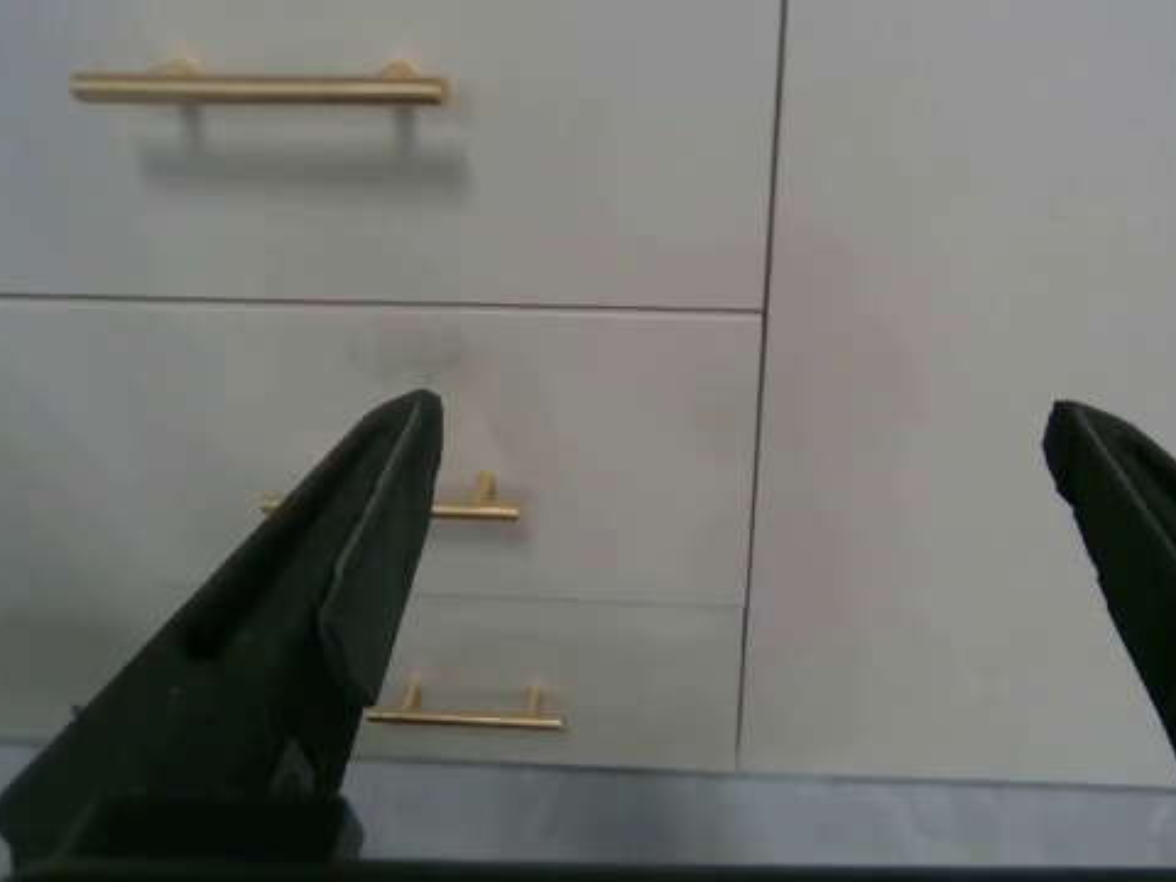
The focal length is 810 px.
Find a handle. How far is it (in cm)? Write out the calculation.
Pixel: (175, 84)
Edges: (72, 82), (444, 82)
Size in pixels = 444 - 72 = 372 px
True size: about 13.7 cm
Depth = focal length * true size / size in pixels = 810 * 13.7 / 372 = 29.8 cm
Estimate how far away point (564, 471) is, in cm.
44.6
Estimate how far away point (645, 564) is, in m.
0.495
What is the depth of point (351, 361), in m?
0.401
